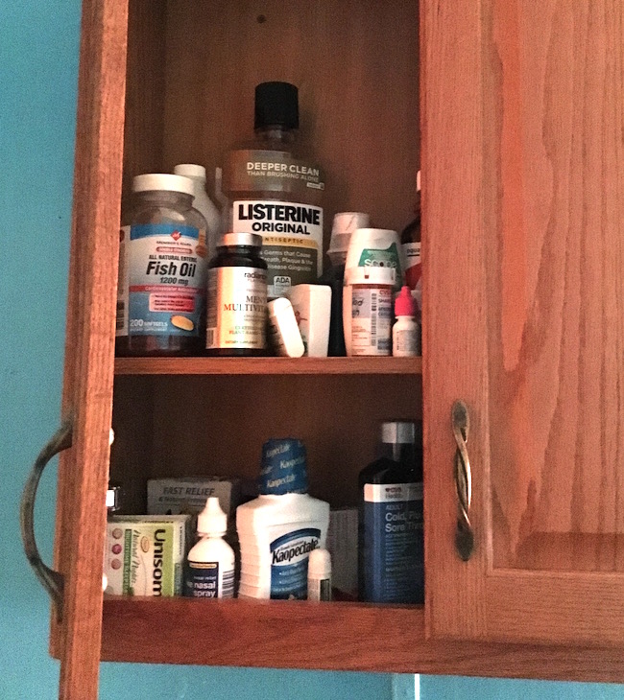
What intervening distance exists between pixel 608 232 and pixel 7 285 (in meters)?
0.67

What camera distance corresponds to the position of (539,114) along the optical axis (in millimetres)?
604

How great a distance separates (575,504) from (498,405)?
97 millimetres

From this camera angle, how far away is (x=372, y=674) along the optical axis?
2.84ft

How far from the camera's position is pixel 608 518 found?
22.7 inches

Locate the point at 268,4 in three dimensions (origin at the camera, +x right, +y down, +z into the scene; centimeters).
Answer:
(-5, -42, 89)

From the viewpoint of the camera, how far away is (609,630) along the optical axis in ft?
1.85

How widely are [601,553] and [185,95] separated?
683 millimetres

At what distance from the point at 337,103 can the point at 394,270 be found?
10.9 inches

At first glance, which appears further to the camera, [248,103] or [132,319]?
[248,103]

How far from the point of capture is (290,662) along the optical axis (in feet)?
2.04

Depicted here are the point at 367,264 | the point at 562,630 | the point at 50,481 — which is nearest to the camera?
the point at 562,630

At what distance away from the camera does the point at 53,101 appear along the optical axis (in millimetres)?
908

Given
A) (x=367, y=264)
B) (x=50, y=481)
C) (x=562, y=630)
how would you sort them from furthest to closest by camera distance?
(x=50, y=481)
(x=367, y=264)
(x=562, y=630)

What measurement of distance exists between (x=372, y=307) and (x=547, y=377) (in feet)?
0.56

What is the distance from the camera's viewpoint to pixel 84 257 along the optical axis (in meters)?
0.54

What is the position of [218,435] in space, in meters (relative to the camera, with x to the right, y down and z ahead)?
(-0.11, 0.10, 0.86)

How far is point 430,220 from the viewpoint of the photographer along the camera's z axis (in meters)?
0.61

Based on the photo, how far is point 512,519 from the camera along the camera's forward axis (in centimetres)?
59

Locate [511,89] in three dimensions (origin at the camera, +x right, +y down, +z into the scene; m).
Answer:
(0.16, -0.22, 0.61)

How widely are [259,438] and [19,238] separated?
38 centimetres

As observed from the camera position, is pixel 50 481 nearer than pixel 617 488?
No

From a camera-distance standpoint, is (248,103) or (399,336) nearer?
(399,336)
